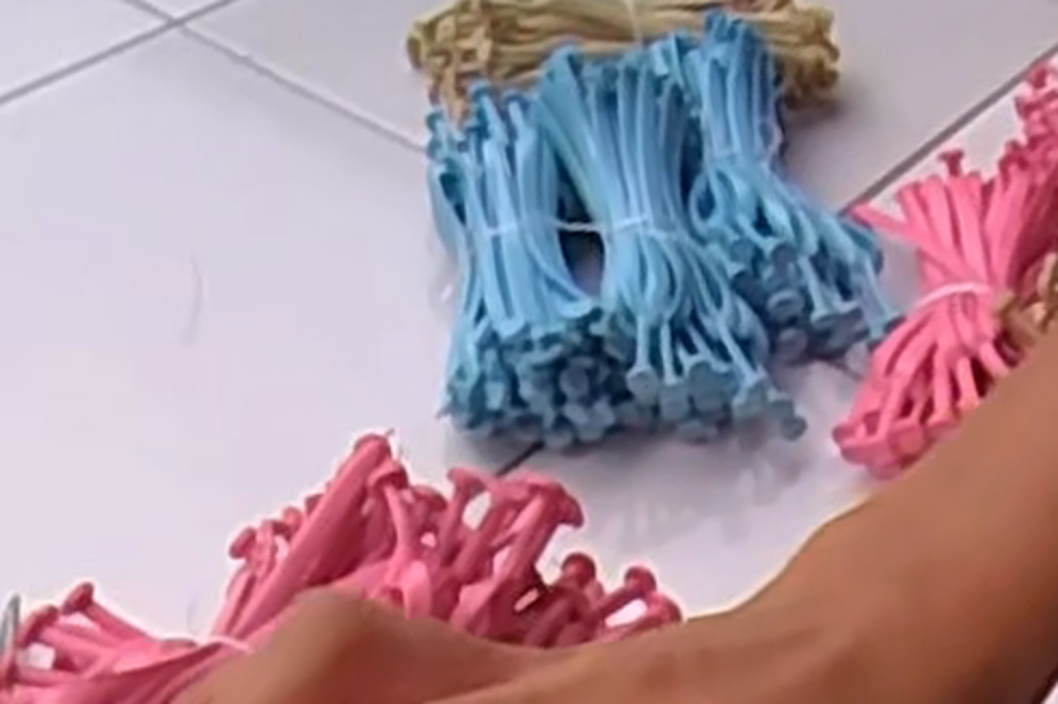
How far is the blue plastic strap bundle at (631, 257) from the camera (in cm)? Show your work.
Edges: (441, 236), (875, 236)
Real size ≈ 20.4 cm
Size in the image = 875 - 441 = 434 px
Focal length ≈ 1710 px
Depth = focal length * real size / size in the image = 1710 * 20.4 / 434 = 80.4 cm
